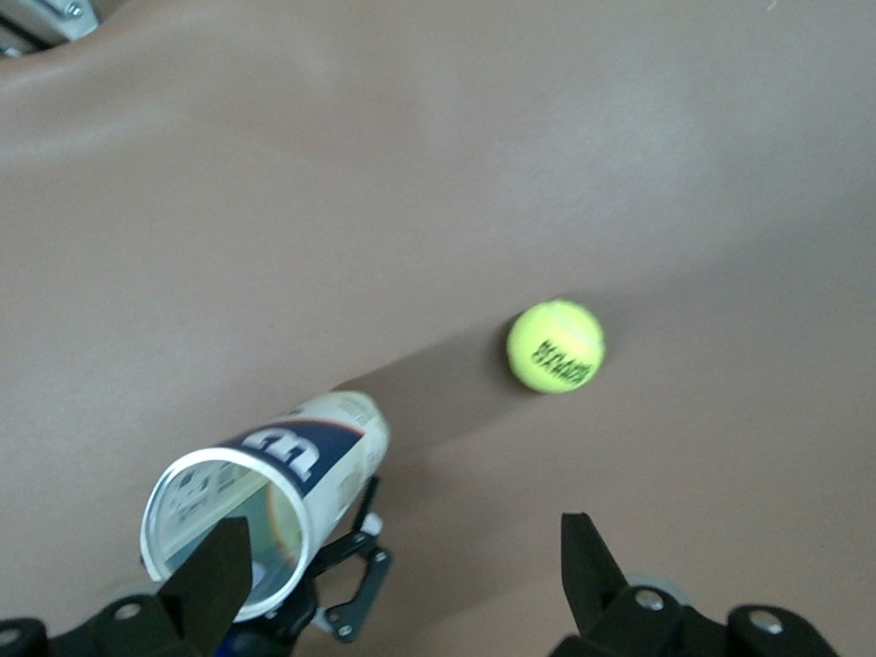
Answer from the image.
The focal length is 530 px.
Does the yellow-green tennis ball surpass 10 cm in width? -> Nope
What's the camera depth reading for the yellow-green tennis ball? (in cm) -> 37.0 cm
